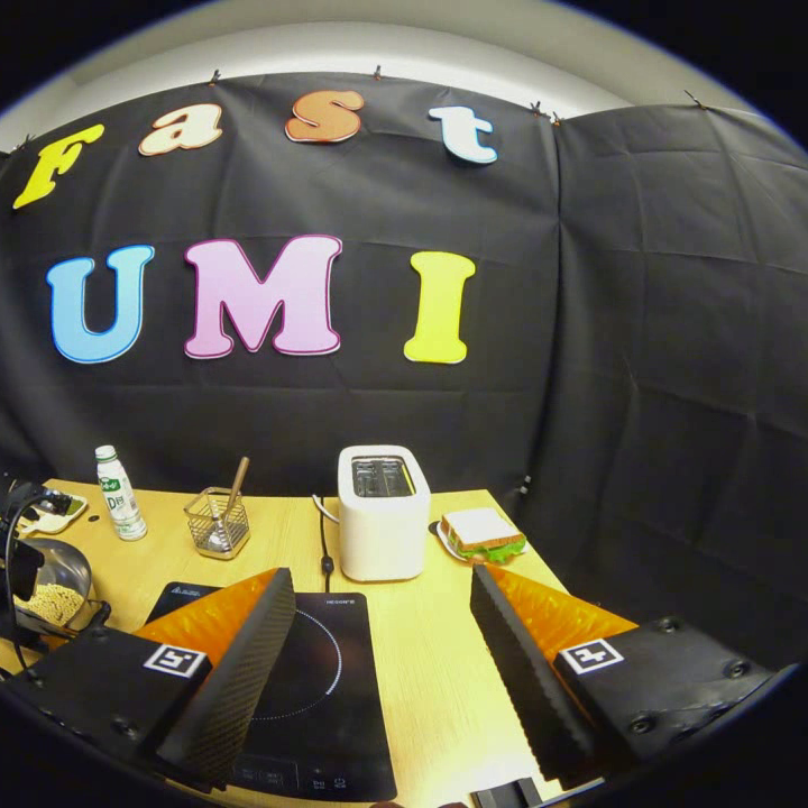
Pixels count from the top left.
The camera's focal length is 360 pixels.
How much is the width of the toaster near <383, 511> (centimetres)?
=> Just about 12.0 centimetres.
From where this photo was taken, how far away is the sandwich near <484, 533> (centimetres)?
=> 53.4 centimetres, roughly.
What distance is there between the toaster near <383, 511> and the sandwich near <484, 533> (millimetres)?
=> Just about 199 millimetres.
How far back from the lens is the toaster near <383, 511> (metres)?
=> 0.450 metres, roughly.
